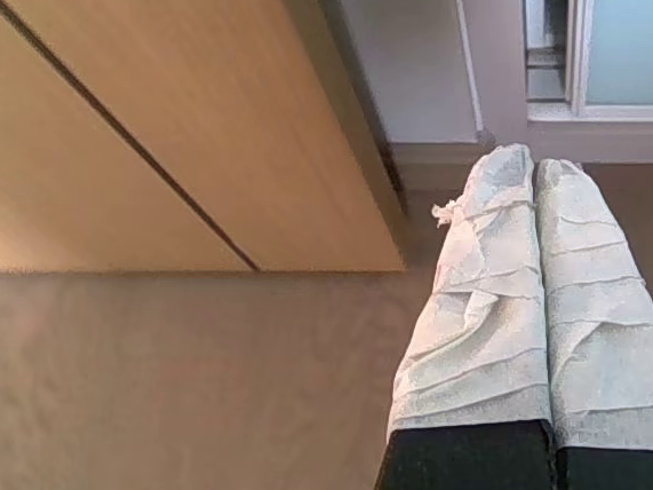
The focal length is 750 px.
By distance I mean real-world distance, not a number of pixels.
| the point at <325, 240> distance from the point at <327, 83> | 24.2 centimetres |
| camera depth of the point at <240, 334> | 79.0 centimetres |
| the point at <150, 382> / the point at <240, 334> distance | 10.1 centimetres |
| measured depth of the point at <162, 78> | 47.2 centimetres |
| the point at <423, 78> distance from lens | 64.0 centimetres |
| the point at <423, 78> ↔ the point at <408, 12> distance | 8.7 centimetres |
| extra camera distance the point at <325, 240> compared to the point at <408, 12> | 12.3 centimetres |
